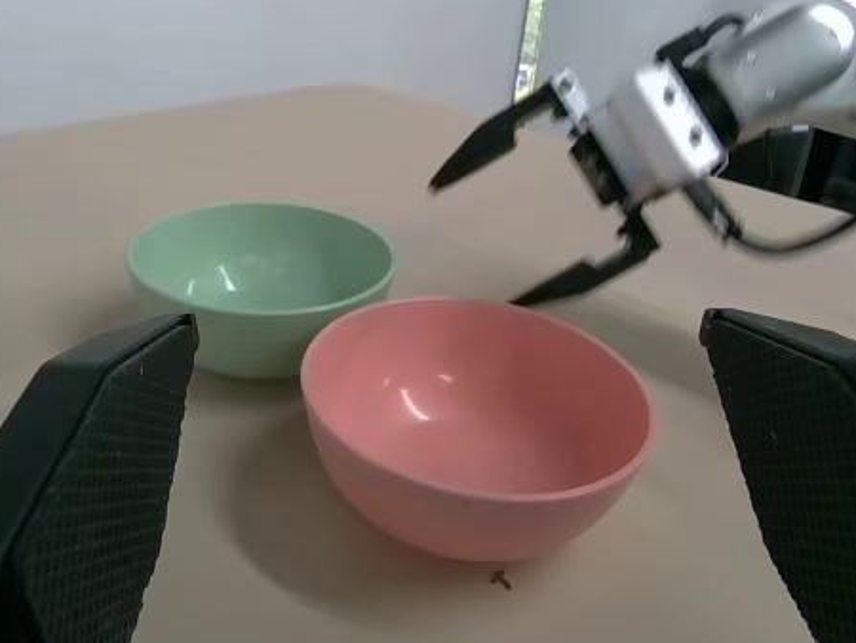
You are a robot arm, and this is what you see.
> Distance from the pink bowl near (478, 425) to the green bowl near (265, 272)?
~6 inches
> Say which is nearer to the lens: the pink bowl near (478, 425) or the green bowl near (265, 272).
The pink bowl
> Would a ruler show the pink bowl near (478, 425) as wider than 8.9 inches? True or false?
False
